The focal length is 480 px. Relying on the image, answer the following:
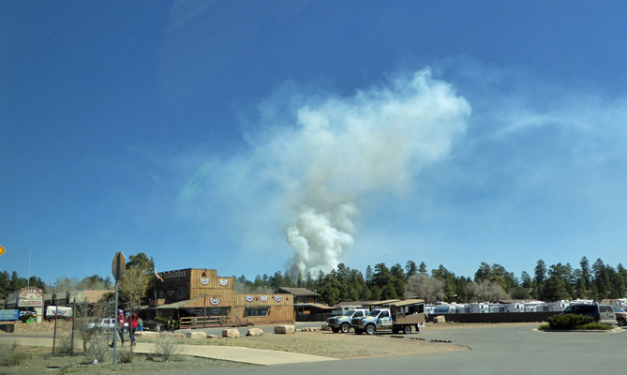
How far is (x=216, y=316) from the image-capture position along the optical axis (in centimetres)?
5778

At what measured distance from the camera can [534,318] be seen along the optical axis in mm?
51656

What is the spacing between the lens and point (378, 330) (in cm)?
3438

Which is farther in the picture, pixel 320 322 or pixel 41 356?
pixel 320 322

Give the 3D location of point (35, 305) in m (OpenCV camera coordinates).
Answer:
(-32.94, 13.92, 56.91)

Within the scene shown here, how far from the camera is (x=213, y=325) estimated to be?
56188 millimetres

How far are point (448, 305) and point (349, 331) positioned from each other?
37.2m

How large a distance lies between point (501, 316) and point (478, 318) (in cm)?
287

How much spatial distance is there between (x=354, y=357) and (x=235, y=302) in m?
45.4

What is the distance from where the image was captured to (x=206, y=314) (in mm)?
57312

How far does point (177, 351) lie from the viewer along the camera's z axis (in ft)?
55.1

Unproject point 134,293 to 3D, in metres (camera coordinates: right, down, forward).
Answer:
(-23.22, 13.80, 62.38)

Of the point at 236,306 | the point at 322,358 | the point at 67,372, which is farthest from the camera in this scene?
the point at 236,306

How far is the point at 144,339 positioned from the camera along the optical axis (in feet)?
87.4

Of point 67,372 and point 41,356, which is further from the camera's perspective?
point 41,356

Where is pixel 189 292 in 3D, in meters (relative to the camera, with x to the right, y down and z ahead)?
(-14.91, 12.60, 57.97)

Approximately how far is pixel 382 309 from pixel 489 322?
24798mm

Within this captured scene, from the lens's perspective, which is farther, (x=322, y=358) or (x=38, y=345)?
(x=38, y=345)

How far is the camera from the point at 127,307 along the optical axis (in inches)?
2514

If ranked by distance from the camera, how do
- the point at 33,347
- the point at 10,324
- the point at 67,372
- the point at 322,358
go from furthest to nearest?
the point at 10,324 > the point at 33,347 > the point at 322,358 > the point at 67,372

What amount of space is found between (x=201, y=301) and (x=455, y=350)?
136 ft

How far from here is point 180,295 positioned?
197 ft

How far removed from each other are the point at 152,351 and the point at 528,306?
5584 centimetres
